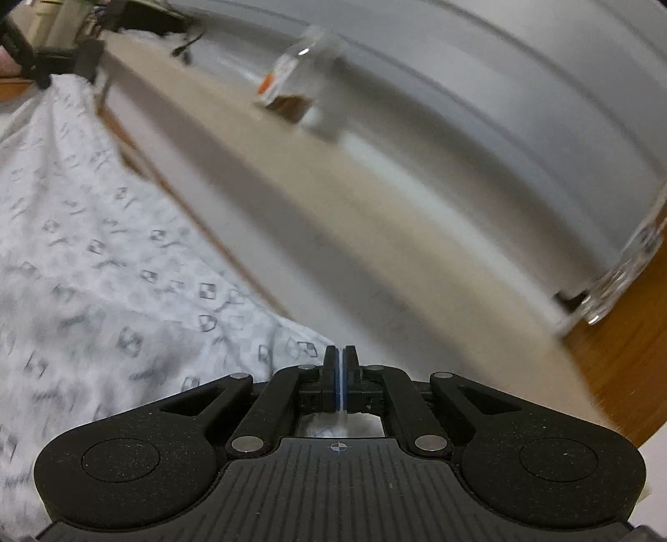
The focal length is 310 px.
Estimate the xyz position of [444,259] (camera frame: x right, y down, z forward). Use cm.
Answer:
(5.5, -1.0, 16.4)

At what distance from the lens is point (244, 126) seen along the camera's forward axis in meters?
0.174

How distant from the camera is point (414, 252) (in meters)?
0.147

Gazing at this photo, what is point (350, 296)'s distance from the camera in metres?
0.210

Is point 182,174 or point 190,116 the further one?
point 182,174

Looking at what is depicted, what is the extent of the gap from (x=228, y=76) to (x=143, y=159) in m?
0.124

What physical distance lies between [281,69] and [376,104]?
0.093 meters

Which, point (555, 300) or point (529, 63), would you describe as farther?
point (555, 300)

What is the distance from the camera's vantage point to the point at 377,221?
152 millimetres

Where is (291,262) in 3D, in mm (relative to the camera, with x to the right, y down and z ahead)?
(-37, -12, 225)

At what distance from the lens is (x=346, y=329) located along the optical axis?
21.5 cm

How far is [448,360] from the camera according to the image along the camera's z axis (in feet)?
0.617

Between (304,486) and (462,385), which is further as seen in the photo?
(462,385)

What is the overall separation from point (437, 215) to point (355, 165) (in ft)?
0.274

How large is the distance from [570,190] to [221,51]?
0.421m

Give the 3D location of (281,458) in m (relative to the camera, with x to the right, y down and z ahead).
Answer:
(-0.012, 0.034, 0.052)

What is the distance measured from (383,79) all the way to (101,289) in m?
0.255

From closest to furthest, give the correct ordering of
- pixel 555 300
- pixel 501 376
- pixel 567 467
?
pixel 567 467
pixel 501 376
pixel 555 300

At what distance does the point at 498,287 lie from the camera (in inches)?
8.13

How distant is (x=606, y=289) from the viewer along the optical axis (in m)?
0.170

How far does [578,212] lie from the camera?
0.608ft

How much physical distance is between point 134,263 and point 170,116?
0.196 metres

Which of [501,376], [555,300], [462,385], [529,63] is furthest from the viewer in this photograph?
[555,300]
